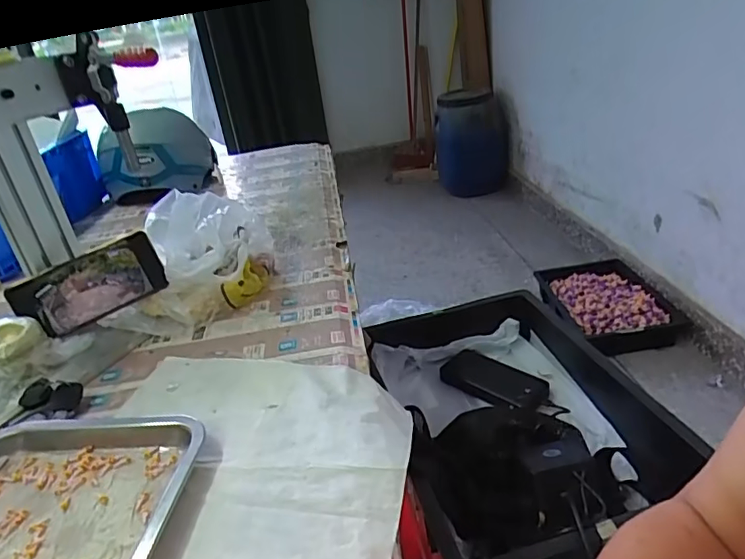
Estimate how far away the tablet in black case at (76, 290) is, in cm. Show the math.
Endpoints: (15, 315), (154, 249)
Real span ≈ 18.5 cm
Apparent span = √((154 - 15)² + (315 - 249)²) = 154 px
Focal length ≈ 540 px
Depth = focal length × real span / apparent span = 540 × 18.5 / 154 = 64.9 cm
